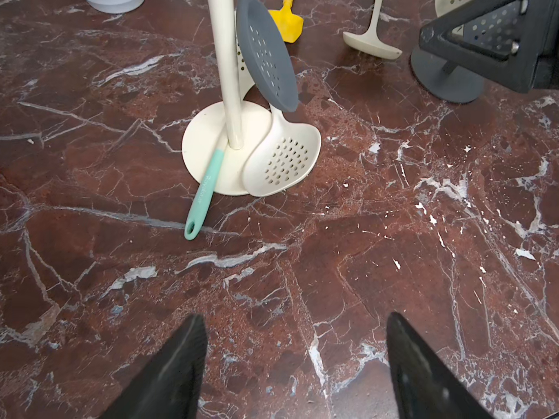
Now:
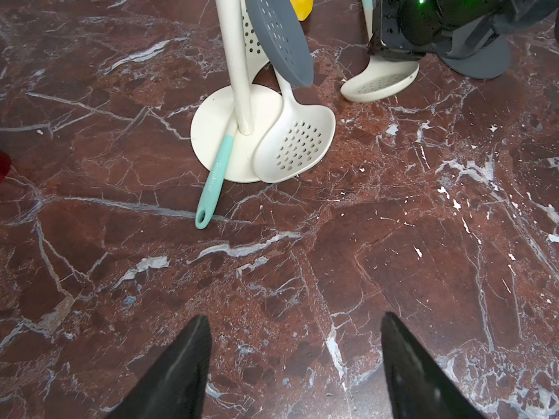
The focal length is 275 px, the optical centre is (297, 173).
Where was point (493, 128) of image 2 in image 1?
[467, 149]
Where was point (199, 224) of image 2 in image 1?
[188, 235]
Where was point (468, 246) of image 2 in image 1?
[443, 259]
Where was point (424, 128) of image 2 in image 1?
[404, 147]
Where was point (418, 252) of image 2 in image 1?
[397, 264]
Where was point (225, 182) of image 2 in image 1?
[214, 195]
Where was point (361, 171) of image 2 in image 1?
[344, 186]
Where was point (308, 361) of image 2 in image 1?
[291, 369]
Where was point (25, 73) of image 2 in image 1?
[18, 82]
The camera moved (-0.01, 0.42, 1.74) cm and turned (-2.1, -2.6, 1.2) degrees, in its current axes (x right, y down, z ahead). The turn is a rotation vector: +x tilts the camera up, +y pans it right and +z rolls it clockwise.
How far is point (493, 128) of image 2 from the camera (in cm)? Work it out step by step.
Same point in image 1: (467, 149)
Lens distortion: small
With the camera's turn undone = (467, 149) rotated by (2.1, 2.6, -1.2) degrees = (485, 134)
Shift in x = 485 - 493 = -8 px, too small to triangulate
Depth by eye: about 40.7 cm
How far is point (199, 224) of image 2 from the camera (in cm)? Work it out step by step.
Same point in image 1: (188, 235)
Lens distortion: small
With the camera's turn undone = (188, 235) rotated by (2.1, 2.6, -1.2) degrees = (204, 226)
Shift in x = 204 - 199 = 5 px, too small to triangulate
Depth by eye: about 30.0 cm
